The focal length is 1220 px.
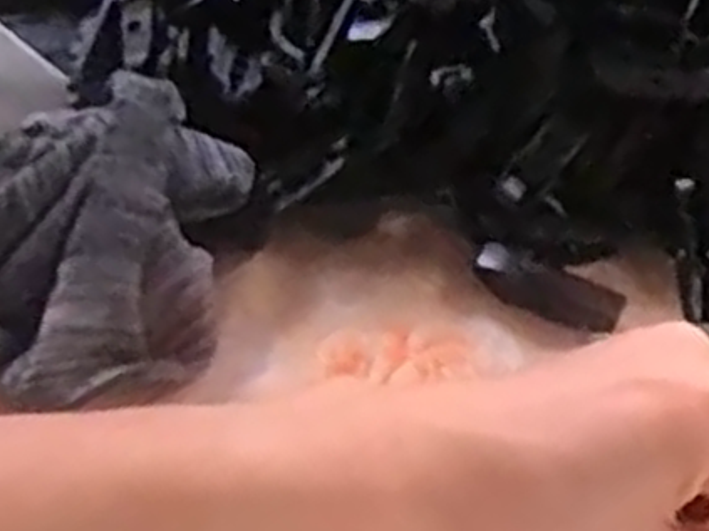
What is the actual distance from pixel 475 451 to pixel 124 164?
0.510 ft

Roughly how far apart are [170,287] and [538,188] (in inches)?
5.38

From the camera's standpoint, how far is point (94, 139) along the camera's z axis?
393 mm

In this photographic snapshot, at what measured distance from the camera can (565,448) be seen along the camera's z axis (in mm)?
318

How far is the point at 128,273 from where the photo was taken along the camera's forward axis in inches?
15.61

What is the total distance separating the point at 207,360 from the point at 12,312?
65 millimetres

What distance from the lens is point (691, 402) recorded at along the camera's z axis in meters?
0.32

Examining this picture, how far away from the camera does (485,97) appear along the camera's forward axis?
436 millimetres

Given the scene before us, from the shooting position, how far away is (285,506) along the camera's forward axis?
0.32 m

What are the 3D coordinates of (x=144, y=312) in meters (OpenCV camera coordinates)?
(-0.068, 0.015, 0.398)

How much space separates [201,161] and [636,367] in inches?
6.60

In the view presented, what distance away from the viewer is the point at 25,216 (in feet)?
1.30

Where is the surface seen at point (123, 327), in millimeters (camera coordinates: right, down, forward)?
(-74, 20, 395)

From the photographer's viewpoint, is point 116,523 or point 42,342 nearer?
point 116,523

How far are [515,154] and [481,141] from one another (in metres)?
0.01

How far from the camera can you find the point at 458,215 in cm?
43.6

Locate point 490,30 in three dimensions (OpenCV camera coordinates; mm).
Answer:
(49, -85, 434)

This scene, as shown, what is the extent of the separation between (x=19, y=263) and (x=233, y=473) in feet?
0.40

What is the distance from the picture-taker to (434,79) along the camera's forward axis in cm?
43.3
